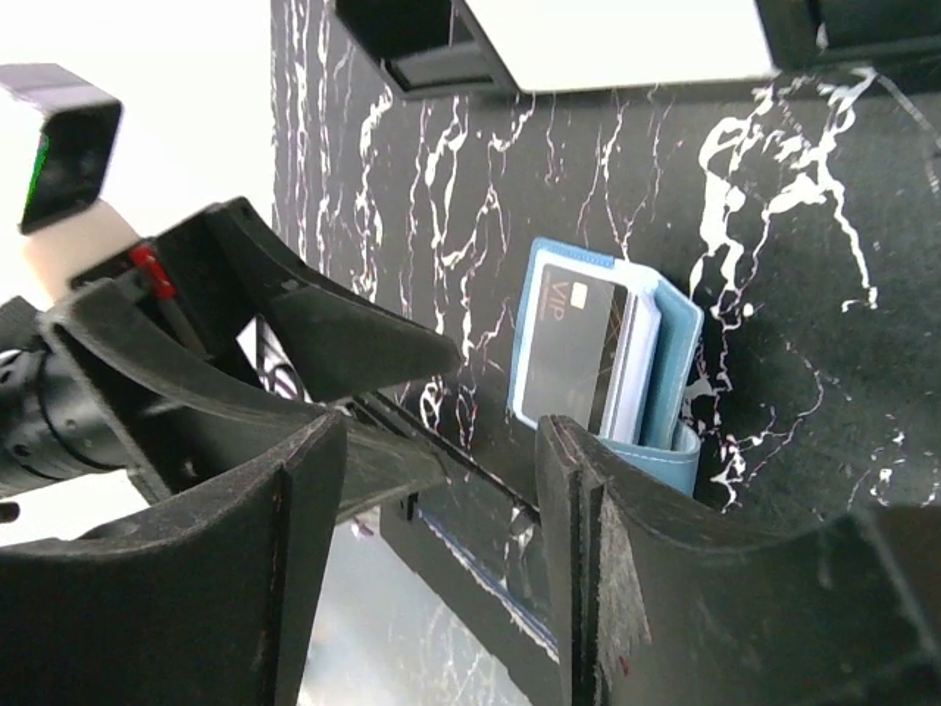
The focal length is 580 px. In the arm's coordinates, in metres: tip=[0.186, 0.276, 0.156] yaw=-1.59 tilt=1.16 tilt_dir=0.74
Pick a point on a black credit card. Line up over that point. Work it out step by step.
Black credit card: at (580, 308)
Where the gripper would land: (746, 371)
Gap right in the image ≈ -0.077 m
Gap up in the image ≈ 0.022 m
Image right, in the arm's axes = (cos(yaw), sin(yaw)) = (cos(-1.59), sin(-1.59)) = (-0.019, -1.000)
Image up, in the arm's axes = (-sin(yaw), cos(yaw)) = (1.000, -0.019)
Move = gap right × image right + gap up × image up = -0.077 × (-0.019, -1.000) + 0.022 × (1.000, -0.019) = (0.023, 0.077) m
New position = tip + move = (0.186, 0.276) + (0.023, 0.077) = (0.209, 0.353) m
Distance to move = √(0.023² + 0.077²) = 0.080 m
Already lined up (within 0.02 m)? 0.080 ≥ 0.02, so no
